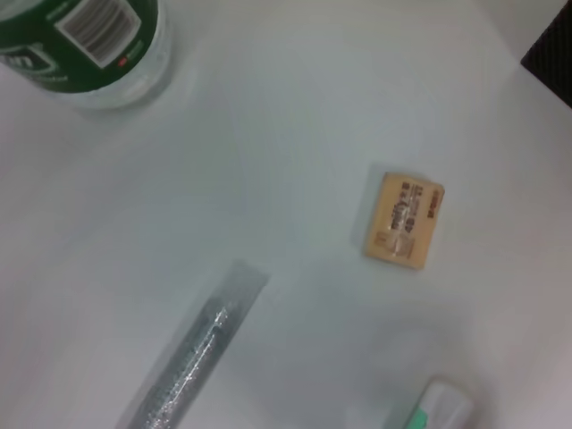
Between pixel [464, 284] and the bottle at [89, 46], the nearer to the camera turns out to be the bottle at [89, 46].
The distance from the camera to pixel [239, 103] is 0.217 meters.
In camera coordinates, pixel [404, 386] has a depth of 0.196 meters.
From the viewpoint of this photo, pixel [316, 77] is 0.216 meters away.
Pixel [559, 410] is at a depth of 0.191 meters.
Relative to the camera, pixel [303, 255] sits at a depth of 0.206 meters.
